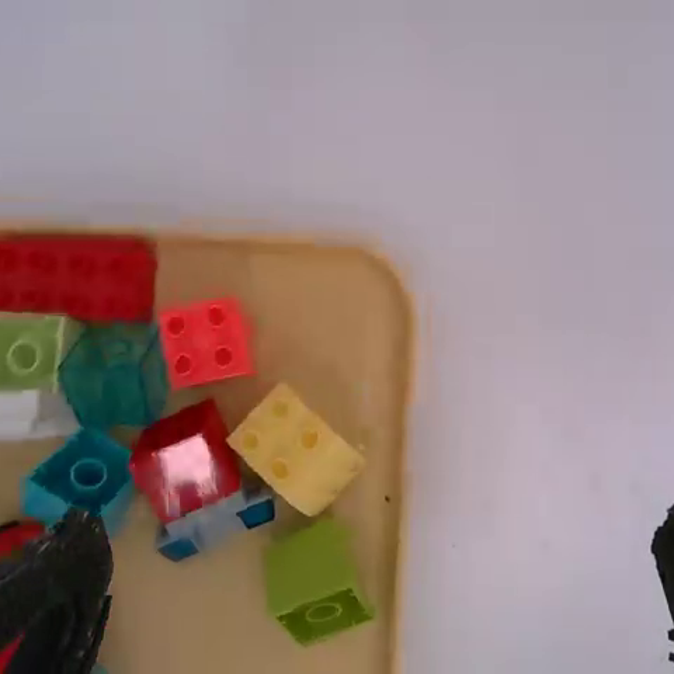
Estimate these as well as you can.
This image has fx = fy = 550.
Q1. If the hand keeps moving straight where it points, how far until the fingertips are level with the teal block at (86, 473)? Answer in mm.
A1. 99 mm

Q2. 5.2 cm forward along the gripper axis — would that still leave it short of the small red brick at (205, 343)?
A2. yes

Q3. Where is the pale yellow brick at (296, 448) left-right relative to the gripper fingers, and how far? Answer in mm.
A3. left by 30 mm

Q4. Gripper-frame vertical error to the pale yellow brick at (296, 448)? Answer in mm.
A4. down by 60 mm

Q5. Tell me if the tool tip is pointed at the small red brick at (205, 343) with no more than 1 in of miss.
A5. no

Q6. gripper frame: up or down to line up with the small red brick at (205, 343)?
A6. down

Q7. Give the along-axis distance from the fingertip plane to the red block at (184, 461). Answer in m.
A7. 0.098 m

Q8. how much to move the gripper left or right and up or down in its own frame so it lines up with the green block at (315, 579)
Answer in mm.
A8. left by 21 mm / down by 96 mm

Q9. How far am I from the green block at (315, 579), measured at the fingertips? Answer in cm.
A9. 12.3 cm

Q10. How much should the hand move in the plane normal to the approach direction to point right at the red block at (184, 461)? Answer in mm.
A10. left by 72 mm / down by 60 mm

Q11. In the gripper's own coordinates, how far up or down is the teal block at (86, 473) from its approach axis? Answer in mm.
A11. down by 67 mm

